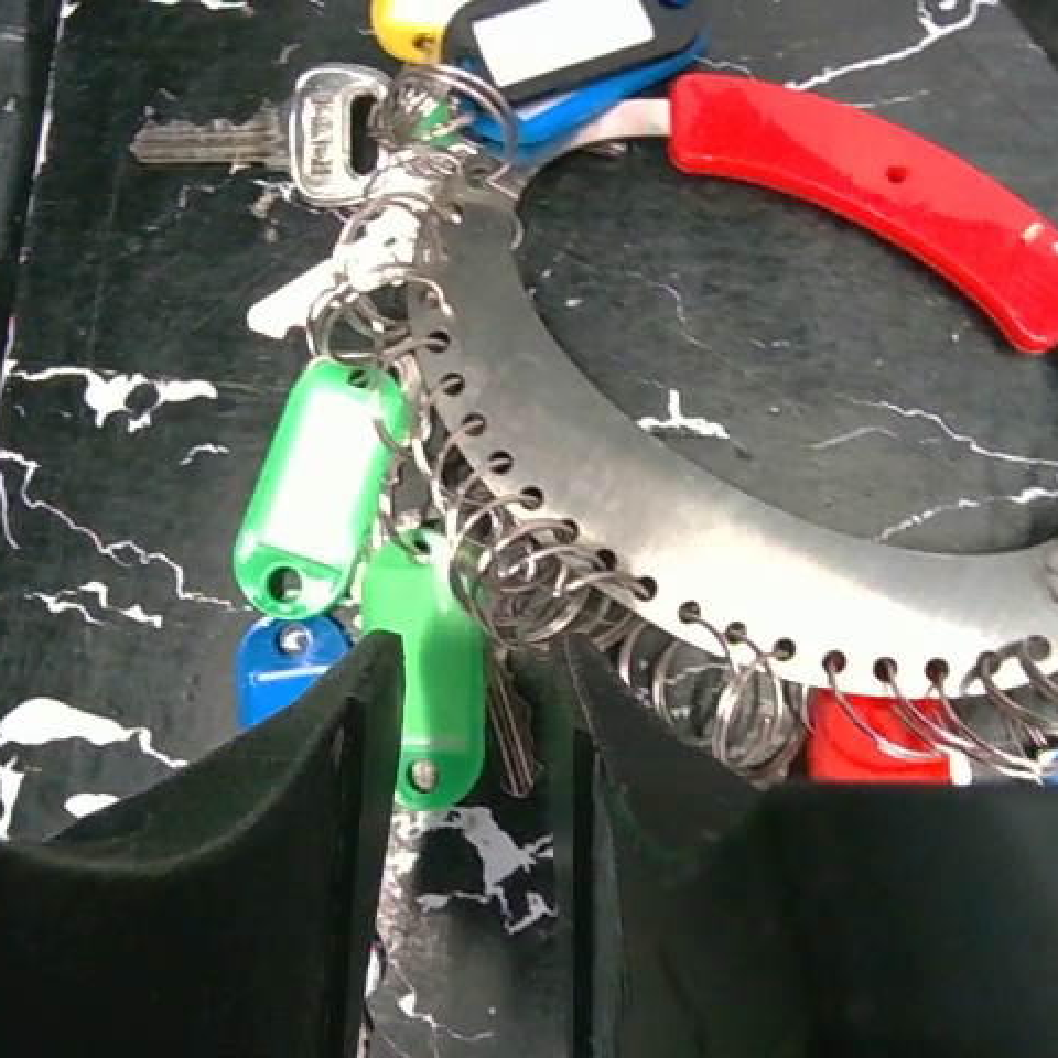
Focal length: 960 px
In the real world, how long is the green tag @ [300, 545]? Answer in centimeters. ~4.6 cm
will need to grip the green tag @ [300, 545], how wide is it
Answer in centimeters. ~2.3 cm
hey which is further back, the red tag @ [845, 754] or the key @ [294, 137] the key
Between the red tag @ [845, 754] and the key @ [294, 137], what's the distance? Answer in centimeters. ~14.9 cm
